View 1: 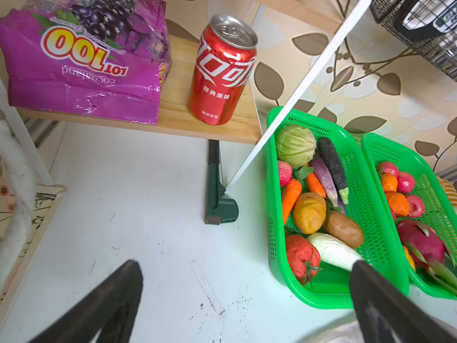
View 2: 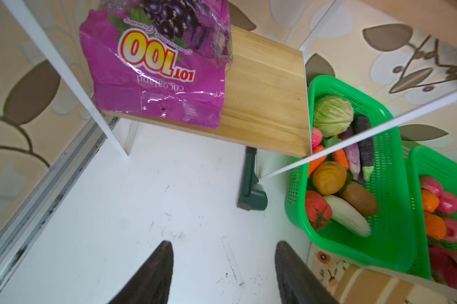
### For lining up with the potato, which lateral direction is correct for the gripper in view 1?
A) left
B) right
B)

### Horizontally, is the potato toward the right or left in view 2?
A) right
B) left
A)

